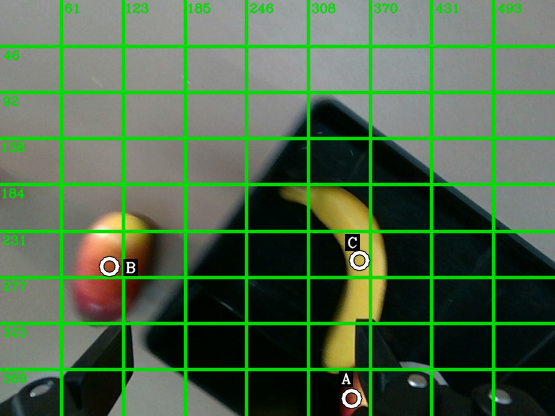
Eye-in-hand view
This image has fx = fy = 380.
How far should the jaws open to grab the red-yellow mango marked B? 7 centimetres
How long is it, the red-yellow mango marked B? 11 centimetres
